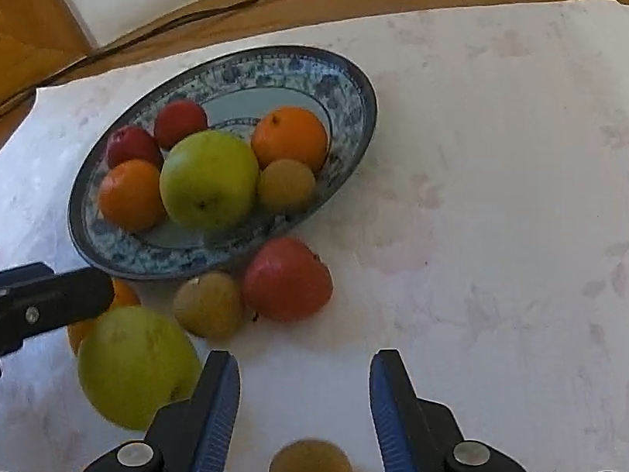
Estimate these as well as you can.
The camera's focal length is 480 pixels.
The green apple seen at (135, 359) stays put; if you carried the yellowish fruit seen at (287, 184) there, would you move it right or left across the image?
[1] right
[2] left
[2] left

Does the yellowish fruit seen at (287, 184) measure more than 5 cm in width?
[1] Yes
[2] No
[2] No

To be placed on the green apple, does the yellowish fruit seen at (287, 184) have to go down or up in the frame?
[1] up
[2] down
[2] down

